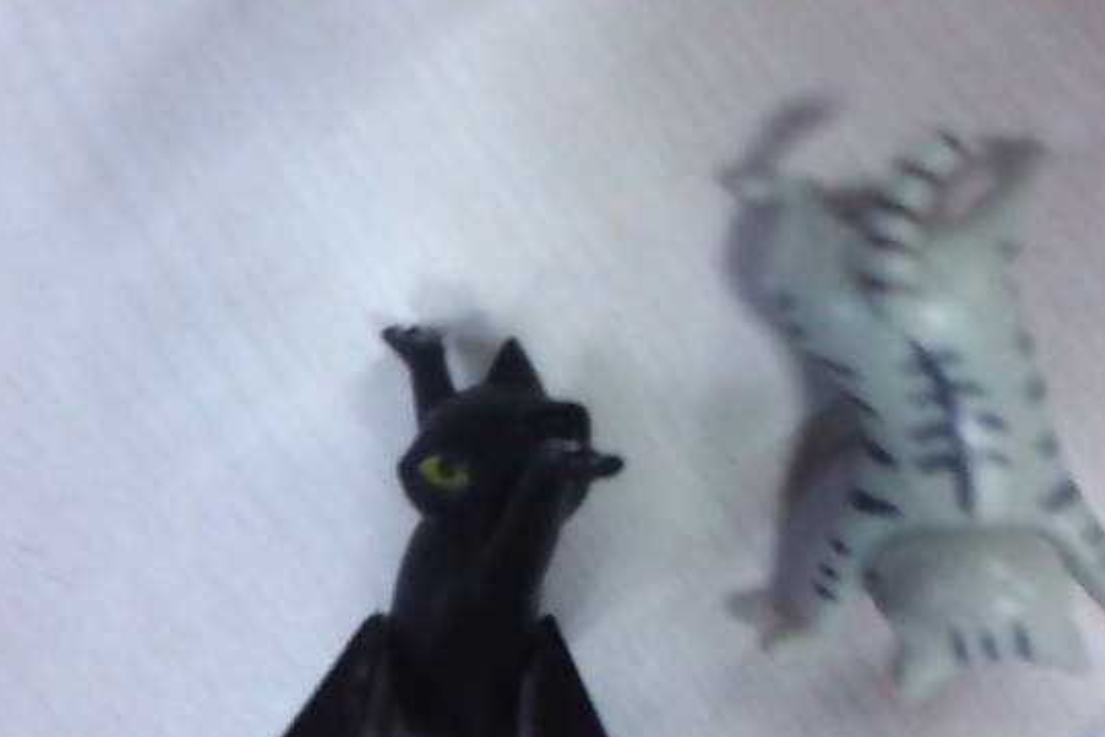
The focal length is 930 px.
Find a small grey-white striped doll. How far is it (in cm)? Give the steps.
Pixel: (965, 527)
Opposite edges: (893, 173), (986, 660)
Apparent size = √((986 − 893)² + (660 − 173)²) = 496 px
Physical size ≈ 5.3 cm
Distance = focal length × physical size ÷ apparent size = 930 × 5.3 ÷ 496 = 9.9 cm
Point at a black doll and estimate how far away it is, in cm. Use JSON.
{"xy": [460, 676], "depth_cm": 8.4}
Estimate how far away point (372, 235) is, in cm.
11.5
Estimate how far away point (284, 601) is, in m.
0.118
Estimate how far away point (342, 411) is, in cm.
11.6
